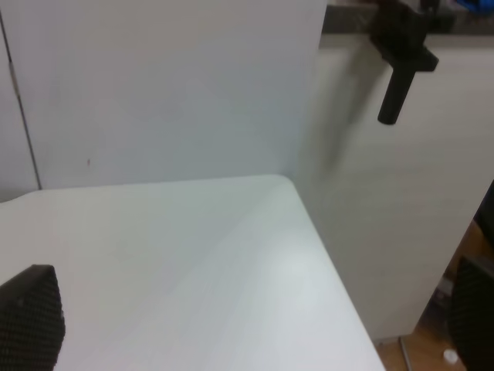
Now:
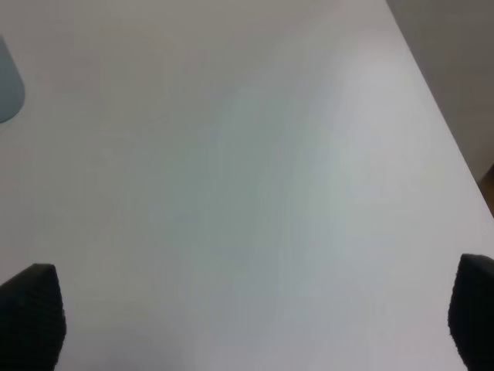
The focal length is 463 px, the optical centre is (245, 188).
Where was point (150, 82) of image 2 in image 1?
[94, 295]
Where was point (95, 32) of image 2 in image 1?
[46, 245]
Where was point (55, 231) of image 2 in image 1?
out of view
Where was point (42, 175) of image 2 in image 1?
out of view
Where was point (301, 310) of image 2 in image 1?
out of view
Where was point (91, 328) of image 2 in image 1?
out of view
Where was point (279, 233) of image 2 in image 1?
out of view
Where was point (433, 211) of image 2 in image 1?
out of view
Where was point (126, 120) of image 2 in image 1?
[68, 338]
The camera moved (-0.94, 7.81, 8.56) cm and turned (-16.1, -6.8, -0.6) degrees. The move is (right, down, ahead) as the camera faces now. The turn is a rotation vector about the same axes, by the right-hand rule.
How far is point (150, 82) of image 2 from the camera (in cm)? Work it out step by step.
Match in image 1: (94, 295)
Lens distortion: small
Without the rotation = (94, 295) rotated by (16.1, 6.8, 0.6) degrees = (155, 160)
Parallax in y = 160 - 82 = 78 px
Pixels from centre = 160 - 188 = -28 px
Depth = (focal length * move down - pixels from centre * move ahead) / parallax = (463 * 7.81 - (-28) * 8.56) / 78 = (3616.03 - (-239.68)) / 78 = 3855.71 / 78 = 49.4 cm
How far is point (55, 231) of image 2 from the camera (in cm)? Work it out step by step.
Match in image 1: out of view, so can't triangulate
Depth ≈ 38.2 cm
